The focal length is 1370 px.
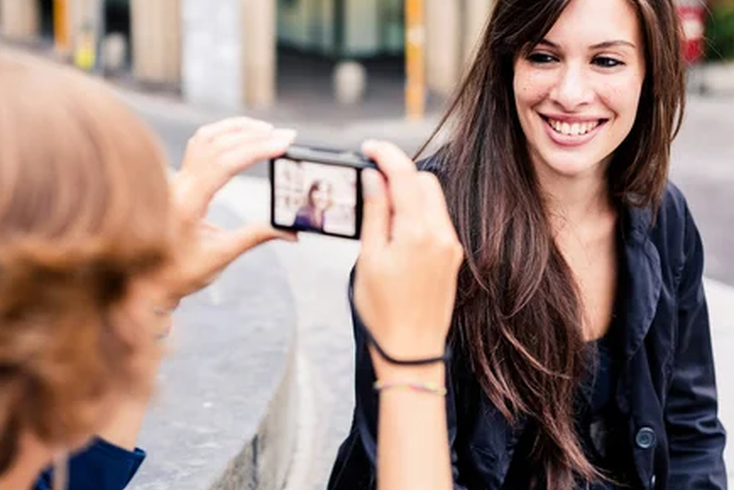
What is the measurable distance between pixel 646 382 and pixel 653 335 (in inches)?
3.7

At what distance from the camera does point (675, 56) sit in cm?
235

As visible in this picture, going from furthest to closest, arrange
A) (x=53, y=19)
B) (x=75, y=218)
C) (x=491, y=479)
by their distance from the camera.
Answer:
1. (x=53, y=19)
2. (x=491, y=479)
3. (x=75, y=218)

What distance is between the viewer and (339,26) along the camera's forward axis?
21.4 m

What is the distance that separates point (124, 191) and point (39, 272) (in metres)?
0.10

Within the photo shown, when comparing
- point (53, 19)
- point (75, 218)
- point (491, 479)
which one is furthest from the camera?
point (53, 19)

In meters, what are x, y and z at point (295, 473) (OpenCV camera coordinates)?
(-0.17, 0.56, 3.33)

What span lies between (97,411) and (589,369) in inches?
50.5

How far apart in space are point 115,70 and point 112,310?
18.6 metres

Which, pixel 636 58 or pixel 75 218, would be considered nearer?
pixel 75 218

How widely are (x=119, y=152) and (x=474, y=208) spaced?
3.89 feet

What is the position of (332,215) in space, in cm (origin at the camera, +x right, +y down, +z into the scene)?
(-4, -3, 152)

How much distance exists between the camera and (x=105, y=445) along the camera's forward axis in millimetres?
1667

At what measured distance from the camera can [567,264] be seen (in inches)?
91.1

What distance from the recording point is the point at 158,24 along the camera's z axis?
59.9ft

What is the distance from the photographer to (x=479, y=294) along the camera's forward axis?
7.07 feet

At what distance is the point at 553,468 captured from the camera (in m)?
2.22

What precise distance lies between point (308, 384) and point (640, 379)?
170cm

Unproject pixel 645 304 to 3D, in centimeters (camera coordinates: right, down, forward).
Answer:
(47, 10, 232)

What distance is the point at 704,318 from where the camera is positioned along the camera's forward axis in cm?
248

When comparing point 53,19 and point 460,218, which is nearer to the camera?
point 460,218

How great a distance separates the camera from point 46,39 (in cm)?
2306
